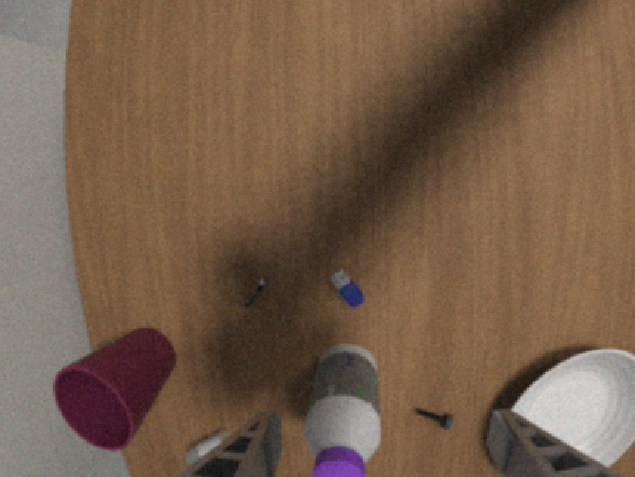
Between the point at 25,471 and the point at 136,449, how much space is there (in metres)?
0.309

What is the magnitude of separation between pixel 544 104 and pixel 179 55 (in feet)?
0.984

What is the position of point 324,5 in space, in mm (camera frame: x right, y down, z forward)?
(2, -182, 288)

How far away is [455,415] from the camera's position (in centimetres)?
34.0

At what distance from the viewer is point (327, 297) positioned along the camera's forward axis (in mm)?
331

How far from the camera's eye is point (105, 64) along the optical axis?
316 millimetres

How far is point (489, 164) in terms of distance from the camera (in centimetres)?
29.7

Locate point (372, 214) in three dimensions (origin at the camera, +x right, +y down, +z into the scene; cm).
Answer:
(4.2, -1.8, 31.5)

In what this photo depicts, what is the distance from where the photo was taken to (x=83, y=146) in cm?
33.2

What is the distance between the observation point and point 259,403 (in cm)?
35.8

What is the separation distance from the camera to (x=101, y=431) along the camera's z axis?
0.914 feet

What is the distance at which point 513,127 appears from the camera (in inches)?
11.39
